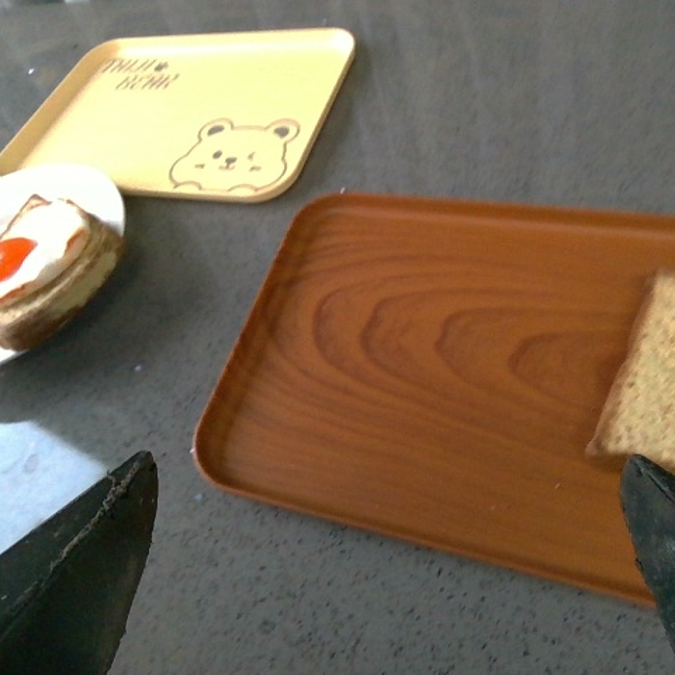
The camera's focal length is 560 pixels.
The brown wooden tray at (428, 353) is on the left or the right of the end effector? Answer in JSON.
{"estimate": "right"}

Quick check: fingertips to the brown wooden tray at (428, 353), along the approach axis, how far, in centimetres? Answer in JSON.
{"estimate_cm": 20.0}

